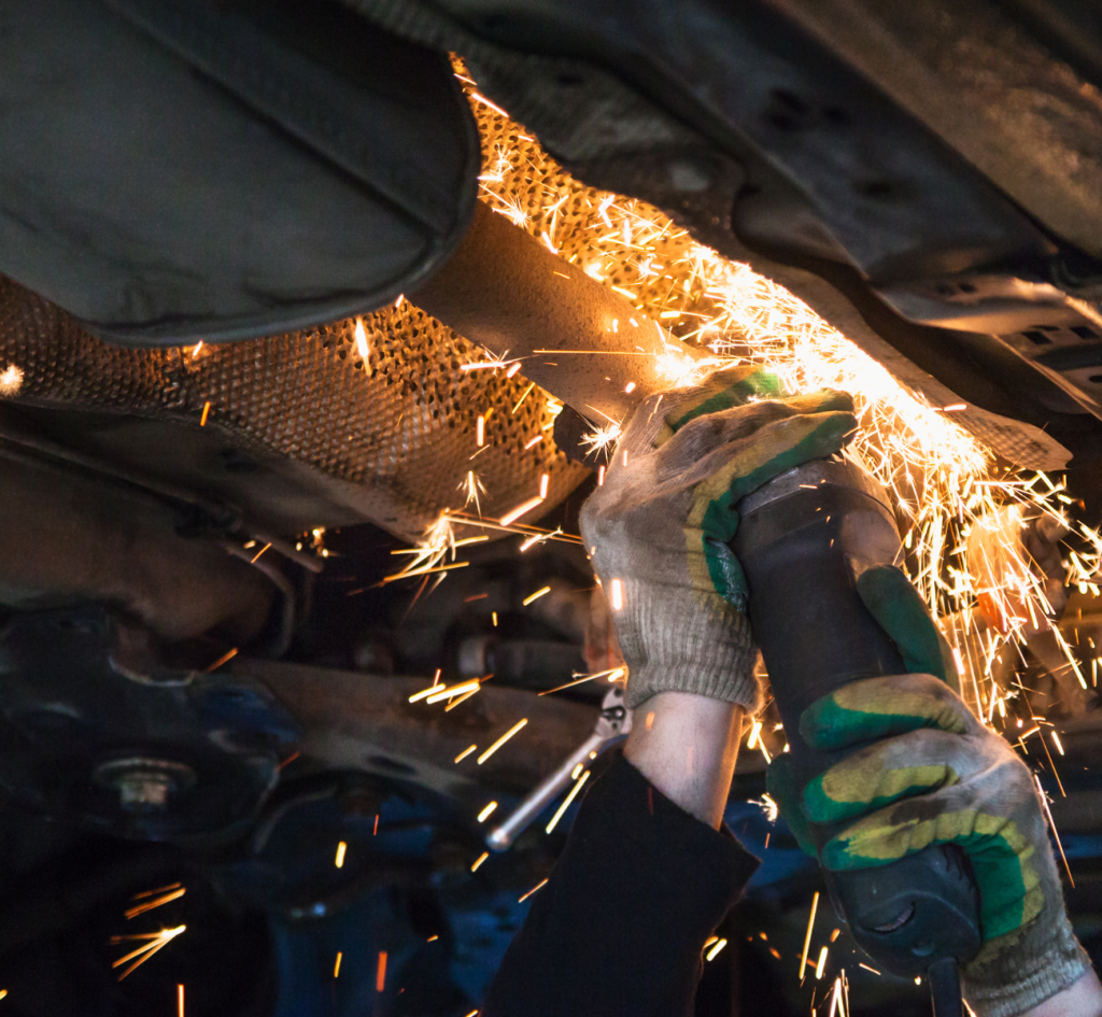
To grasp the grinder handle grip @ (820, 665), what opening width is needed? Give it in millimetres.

It's about 58 mm across.

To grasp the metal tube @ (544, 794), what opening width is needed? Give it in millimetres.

It's about 13 mm across.

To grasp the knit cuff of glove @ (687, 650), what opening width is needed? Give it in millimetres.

It's about 73 mm across.

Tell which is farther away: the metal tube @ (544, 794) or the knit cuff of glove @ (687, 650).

The metal tube is further.

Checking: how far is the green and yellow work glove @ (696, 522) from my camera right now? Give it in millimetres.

Maybe 770 mm.

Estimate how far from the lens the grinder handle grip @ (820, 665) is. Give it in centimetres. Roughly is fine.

The grinder handle grip @ (820, 665) sits about 70 cm away.

